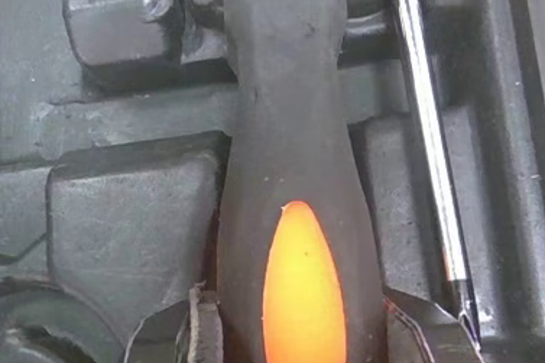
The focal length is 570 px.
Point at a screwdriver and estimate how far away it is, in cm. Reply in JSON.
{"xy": [299, 279], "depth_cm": 8.3}
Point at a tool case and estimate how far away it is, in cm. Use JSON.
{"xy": [10, 168], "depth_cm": 12.9}
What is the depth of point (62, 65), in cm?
13.5
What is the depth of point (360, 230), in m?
0.090
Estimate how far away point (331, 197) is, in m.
0.089
